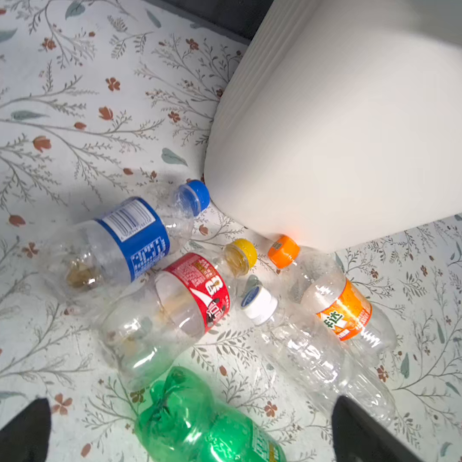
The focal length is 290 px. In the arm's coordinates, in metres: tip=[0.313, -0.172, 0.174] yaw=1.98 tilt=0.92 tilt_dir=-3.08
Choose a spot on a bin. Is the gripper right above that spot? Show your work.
Bin: pixel (379, 125)
Where the gripper would land: (105, 391)
Gap right in the image ≈ 0.118 m
Gap up in the image ≈ 0.141 m
Image right, in the arm's axes = (cos(yaw), sin(yaw)) = (cos(1.98), sin(1.98)) = (-0.398, 0.917)
Image up, in the arm's axes = (-sin(yaw), cos(yaw)) = (-0.917, -0.398)
Move = gap right × image right + gap up × image up = 0.118 × (-0.398, 0.917) + 0.141 × (-0.917, -0.398) = (-0.176, 0.052) m
Target = tip + move = (0.313, -0.172) + (-0.176, 0.052) = (0.137, -0.120) m
Length of the move = √((-0.176)² + 0.052²) = 0.184 m
Lined up (within 0.02 m)? 0.184 ≥ 0.02, so no
